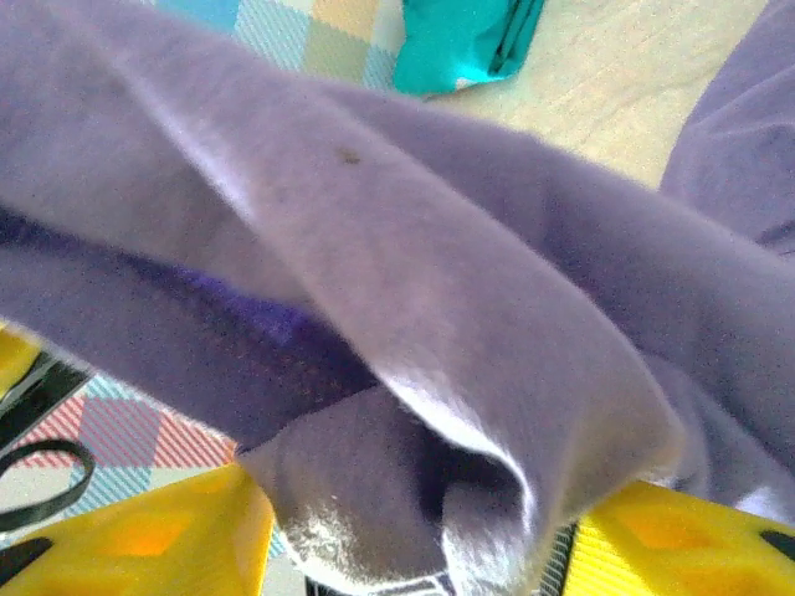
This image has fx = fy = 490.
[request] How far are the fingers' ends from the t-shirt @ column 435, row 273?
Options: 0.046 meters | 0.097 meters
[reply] 0.046 meters
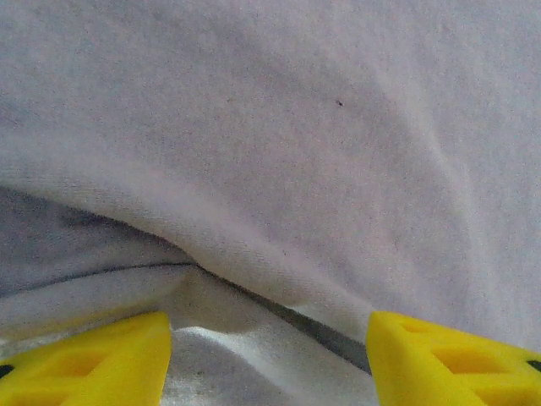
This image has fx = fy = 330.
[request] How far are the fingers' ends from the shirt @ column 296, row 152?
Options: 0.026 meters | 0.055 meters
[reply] 0.055 meters
